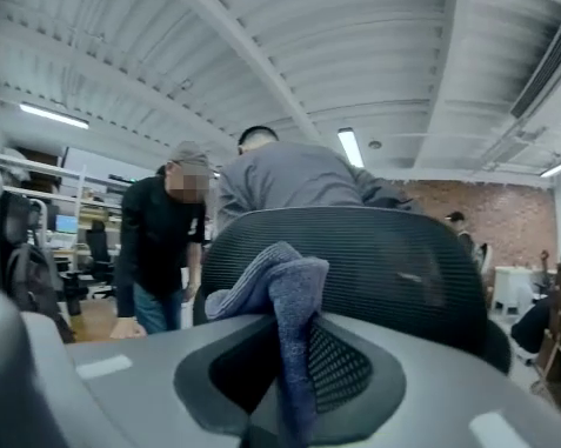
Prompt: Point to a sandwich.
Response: no sandwich in view

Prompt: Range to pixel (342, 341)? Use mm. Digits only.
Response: 66

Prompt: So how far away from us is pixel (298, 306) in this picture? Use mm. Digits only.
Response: 87

